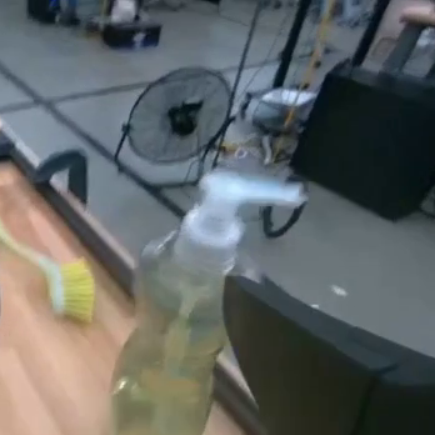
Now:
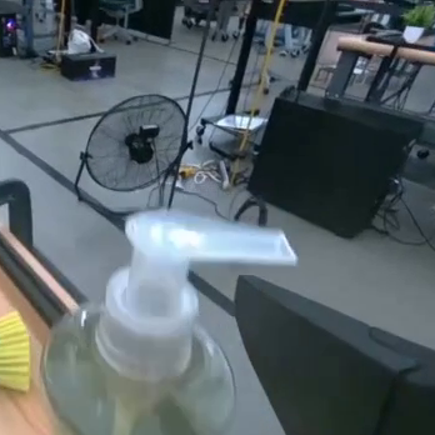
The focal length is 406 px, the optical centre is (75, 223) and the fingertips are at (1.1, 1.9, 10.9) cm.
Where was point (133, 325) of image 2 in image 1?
[199, 239]
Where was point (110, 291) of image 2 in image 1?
[185, 221]
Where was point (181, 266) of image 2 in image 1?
[237, 205]
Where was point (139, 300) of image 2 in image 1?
[205, 225]
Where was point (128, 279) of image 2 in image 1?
[198, 214]
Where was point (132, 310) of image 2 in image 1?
[200, 230]
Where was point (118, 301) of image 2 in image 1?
[190, 226]
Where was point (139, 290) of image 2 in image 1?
[205, 219]
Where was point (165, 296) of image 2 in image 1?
[222, 225]
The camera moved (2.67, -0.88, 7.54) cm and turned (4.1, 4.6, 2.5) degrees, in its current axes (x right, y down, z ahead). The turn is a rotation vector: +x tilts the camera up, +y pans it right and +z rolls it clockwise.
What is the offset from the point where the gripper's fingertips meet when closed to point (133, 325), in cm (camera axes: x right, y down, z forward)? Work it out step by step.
Match in image 1: (199, 239)
Lens distortion: small
Corrected for the turn = (199, 239) rotated by (-4.1, -4.6, -2.5) degrees = (166, 263)
Parallax in y = 263 - 325 = -62 px
Pixels from centre = 263 - 223 = 40 px
Depth = (focal length * move down - pixels from centre * move ahead) / parallax = (406 * (-0.88) - 40 * 7.54) / (-62) = (-357.28 - 301.6) / (-62) = -658.88 / (-62) = 10.6 cm
Right of the camera = (x - centre x) * depth / focal length = (133 - 75) * 10.6 / 406 = 1.5 cm
Down from the camera = (y - centre y) * depth / focal length = (325 - 223) * 10.6 / 406 = 2.7 cm
Offset = (right, down, depth) - fingertips = (1.5, 2.7, 10.6) - (1.1, 1.9, 10.9) = (0.4, 0.8, -0.3) cm
Would closing now pinch that exact spot? yes
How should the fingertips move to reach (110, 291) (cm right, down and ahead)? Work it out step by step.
Match in image 1: (185, 221)
Lens distortion: small
Corrected for the turn = (185, 221) rotated by (-4.1, -4.6, -2.5) degrees = (151, 246)
Parallax in y = 246 - 291 = -45 px
Pixels from centre = 246 - 223 = 23 px
Depth = (focal length * move down - pixels from centre * move ahead) / parallax = (406 * (-0.88) - 23 * 7.54) / (-45) = (-357.28 - 173.42) / (-45) = -530.7 / (-45) = 11.8 cm
Right of the camera = (x - centre x) * depth / focal length = (110 - 75) * 11.8 / 406 = 1.0 cm
Down from the camera = (y - centre y) * depth / focal length = (291 - 223) * 11.8 / 406 = 2.0 cm
Offset = (right, down, depth) - fingertips = (1.0, 2.0, 11.8) - (1.1, 1.9, 10.9) = (-0.1, 0.1, 0.9) cm
Would closing now pinch that exact spot? maybe
